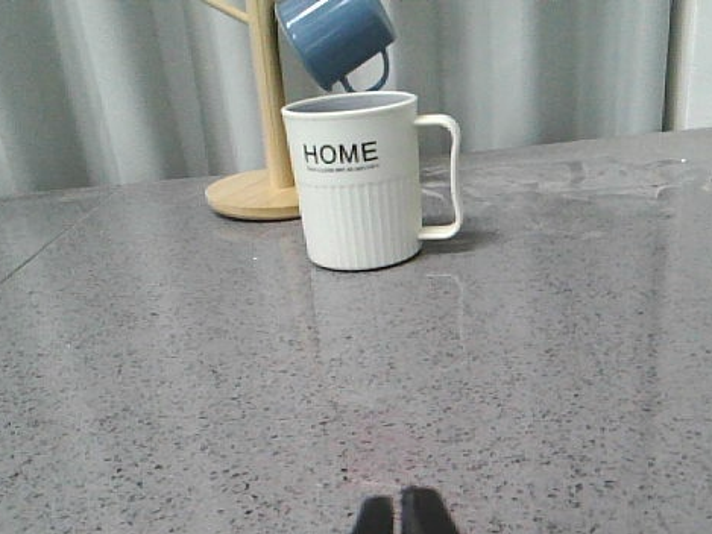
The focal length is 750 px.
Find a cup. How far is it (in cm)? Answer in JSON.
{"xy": [352, 144], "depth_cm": 43.0}
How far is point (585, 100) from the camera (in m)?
0.767
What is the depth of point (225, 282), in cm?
47.0
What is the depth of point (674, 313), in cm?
37.5
